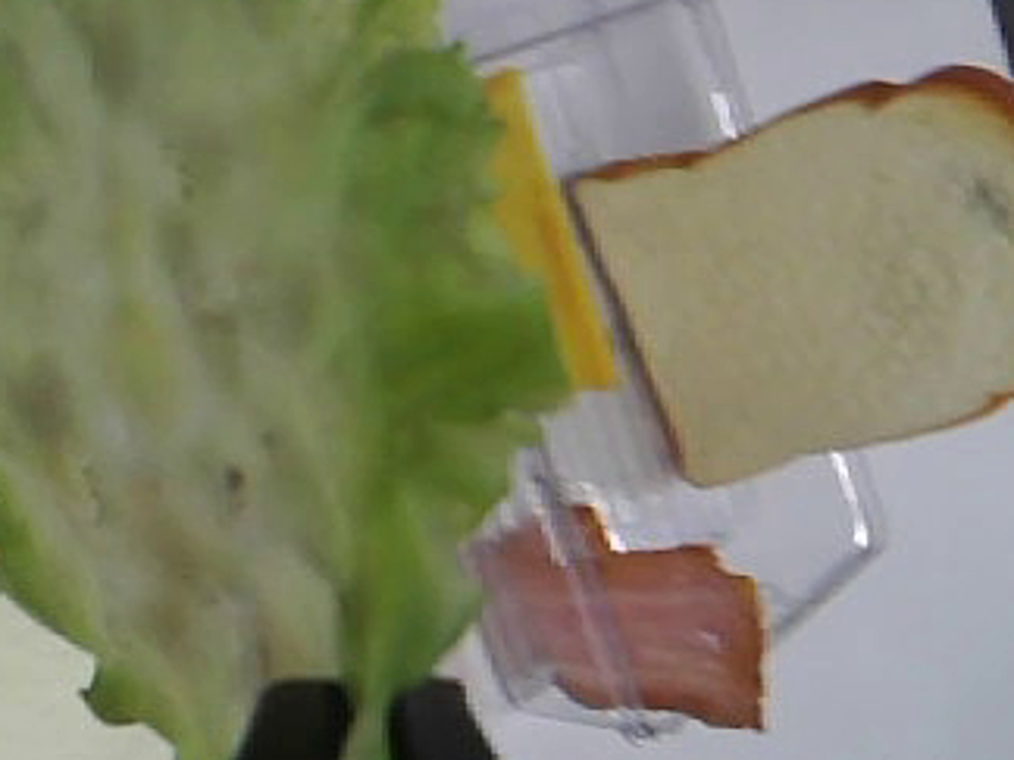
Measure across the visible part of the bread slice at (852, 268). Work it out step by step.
Real size ≈ 9.9 cm
Endpoints: (802, 109), (906, 434)
Size in pixels = √((906 - 802)² + (434 - 109)²) = 341 px
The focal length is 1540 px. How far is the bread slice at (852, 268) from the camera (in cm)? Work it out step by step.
Depth = focal length · real size / size in pixels = 1540 · 9.9 / 341 = 44.7 cm
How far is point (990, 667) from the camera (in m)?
0.62
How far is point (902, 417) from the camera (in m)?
0.45
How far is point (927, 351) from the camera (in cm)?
43.8
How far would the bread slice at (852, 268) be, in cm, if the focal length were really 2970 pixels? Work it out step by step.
Depth = focal length · real size / size in pixels = 2970 · 9.9 / 341 = 86.2 cm
